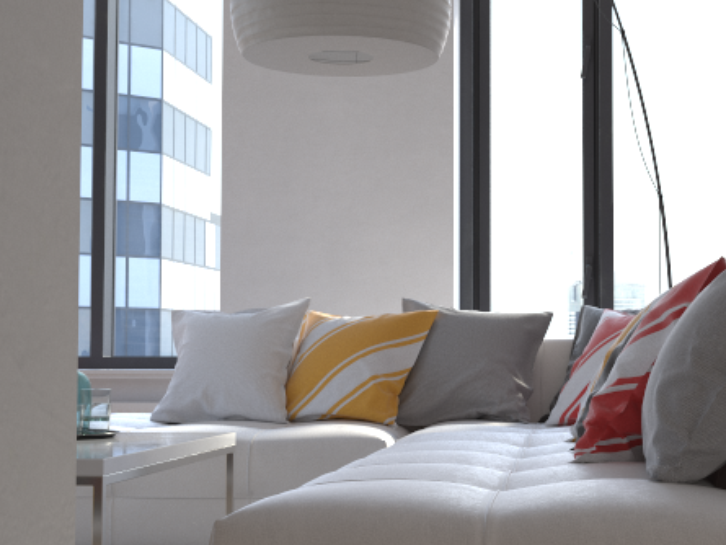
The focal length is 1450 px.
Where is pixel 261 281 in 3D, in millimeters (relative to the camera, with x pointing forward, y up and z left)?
(6208, -38, 427)

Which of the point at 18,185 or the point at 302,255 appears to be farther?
the point at 302,255

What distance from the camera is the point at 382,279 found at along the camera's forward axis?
20.1ft

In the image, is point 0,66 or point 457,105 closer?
point 0,66

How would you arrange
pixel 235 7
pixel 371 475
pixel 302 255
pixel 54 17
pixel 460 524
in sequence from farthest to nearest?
pixel 302 255 > pixel 235 7 > pixel 371 475 > pixel 460 524 > pixel 54 17

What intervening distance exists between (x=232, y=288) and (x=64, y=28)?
19.3ft

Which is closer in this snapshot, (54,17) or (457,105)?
(54,17)

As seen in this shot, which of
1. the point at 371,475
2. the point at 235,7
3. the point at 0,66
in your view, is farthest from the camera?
the point at 235,7

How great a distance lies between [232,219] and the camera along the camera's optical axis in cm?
624

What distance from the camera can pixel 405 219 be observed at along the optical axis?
6134 millimetres

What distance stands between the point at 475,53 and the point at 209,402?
2398 millimetres

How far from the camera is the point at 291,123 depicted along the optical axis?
20.4ft

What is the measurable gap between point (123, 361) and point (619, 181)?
2382 mm

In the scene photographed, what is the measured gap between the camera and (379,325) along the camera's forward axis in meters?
4.97

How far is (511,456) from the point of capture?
11.2 feet

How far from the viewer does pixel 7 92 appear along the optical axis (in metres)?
0.33

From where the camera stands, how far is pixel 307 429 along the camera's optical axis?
173 inches

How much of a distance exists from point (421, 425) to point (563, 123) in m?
2.15

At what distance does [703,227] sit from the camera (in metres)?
6.40

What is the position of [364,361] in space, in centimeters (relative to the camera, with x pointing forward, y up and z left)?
(487, -30, -1)

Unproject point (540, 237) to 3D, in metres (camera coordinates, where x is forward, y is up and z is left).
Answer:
(6.51, 0.16, -0.81)

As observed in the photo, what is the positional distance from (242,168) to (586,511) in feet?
14.2

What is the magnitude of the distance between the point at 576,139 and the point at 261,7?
3.02 metres
